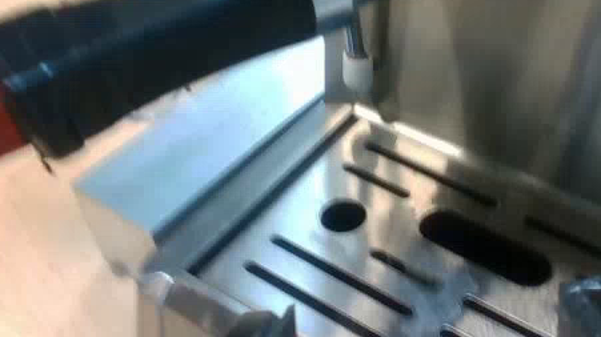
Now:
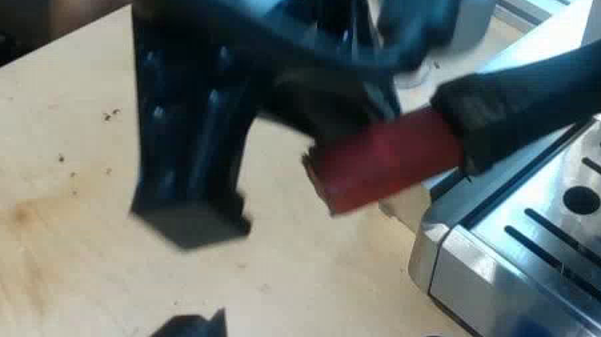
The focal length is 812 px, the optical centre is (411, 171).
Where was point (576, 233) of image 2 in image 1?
[336, 258]
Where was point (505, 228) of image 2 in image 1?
[246, 266]
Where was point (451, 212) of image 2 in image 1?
[180, 256]
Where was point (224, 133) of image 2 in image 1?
out of view
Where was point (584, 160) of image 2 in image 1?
[345, 167]
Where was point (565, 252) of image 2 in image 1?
[323, 284]
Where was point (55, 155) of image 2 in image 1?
out of view
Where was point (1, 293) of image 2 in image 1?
out of view
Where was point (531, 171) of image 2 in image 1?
[280, 190]
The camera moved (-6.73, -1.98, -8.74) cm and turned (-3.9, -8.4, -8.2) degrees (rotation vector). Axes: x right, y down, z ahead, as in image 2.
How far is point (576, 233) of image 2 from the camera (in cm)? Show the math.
Same point in image 1: (336, 258)
Lens distortion: small
Without the rotation = (336, 258) rotated by (3.9, 8.4, 8.2) degrees = (447, 199)
Shift in x = 447 - 576 = -129 px
Pixels from centre = 447 - 411 = 36 px
Depth = (focal length * move right - pixels from centre * move ahead) / shift = (812 * (-6.73) - 36 * (-8.74)) / (-129) = (-5464.76 - (-314.64)) / (-129) = -5150.12 / (-129) = 39.9 cm
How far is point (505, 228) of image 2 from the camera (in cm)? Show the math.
Same point in image 1: (246, 266)
Lens distortion: small
Without the rotation = (246, 266) rotated by (3.9, 8.4, 8.2) degrees = (360, 194)
Shift in x = 360 - 505 = -145 px
Pixels from centre = 360 - 411 = -51 px
Depth = (focal length * move right - pixels from centre * move ahead) / shift = (812 * (-6.73) - (-51) * (-8.74)) / (-145) = (-5464.76 - 445.74) / (-145) = -5910.5 / (-145) = 40.8 cm
